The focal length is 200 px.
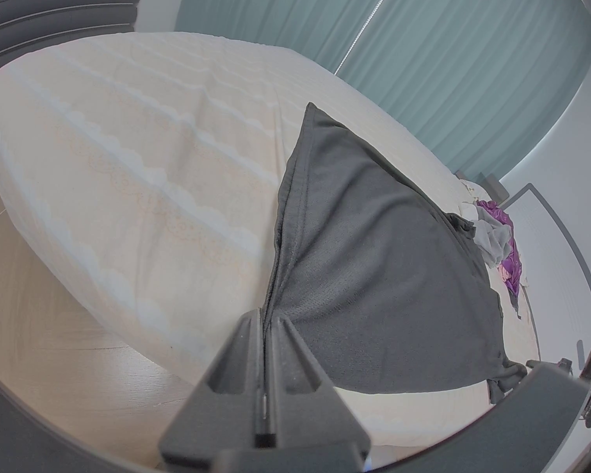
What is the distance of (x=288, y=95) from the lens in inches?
13.55

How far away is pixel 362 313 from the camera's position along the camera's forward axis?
0.508 feet

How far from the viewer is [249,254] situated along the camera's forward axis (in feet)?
0.462

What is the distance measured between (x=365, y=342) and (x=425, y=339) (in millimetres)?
86

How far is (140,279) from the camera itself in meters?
0.098

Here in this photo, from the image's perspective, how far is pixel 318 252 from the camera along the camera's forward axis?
157mm

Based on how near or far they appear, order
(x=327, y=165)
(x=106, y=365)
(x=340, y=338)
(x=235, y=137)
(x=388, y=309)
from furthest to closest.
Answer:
(x=106, y=365)
(x=327, y=165)
(x=235, y=137)
(x=388, y=309)
(x=340, y=338)

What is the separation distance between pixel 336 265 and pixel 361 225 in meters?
0.064

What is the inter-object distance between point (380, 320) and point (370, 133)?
1.582 feet

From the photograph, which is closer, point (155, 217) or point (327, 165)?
point (155, 217)

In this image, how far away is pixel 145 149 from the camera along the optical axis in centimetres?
12.9

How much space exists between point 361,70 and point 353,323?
5.518 ft

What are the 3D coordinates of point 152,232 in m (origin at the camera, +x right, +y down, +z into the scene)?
(-0.091, -0.001, 0.110)

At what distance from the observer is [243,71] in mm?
319

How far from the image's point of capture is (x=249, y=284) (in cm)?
13.0

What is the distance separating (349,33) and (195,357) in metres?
1.798

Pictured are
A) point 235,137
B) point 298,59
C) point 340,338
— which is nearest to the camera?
point 340,338

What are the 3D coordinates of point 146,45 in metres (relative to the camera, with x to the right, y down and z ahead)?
(-0.278, -0.369, 0.219)

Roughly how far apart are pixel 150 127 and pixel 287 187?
14.4 centimetres

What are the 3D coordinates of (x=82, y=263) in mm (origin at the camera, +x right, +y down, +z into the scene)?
(-132, 22, 86)

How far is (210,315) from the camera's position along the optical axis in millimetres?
110

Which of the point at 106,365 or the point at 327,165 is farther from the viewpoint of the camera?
the point at 106,365
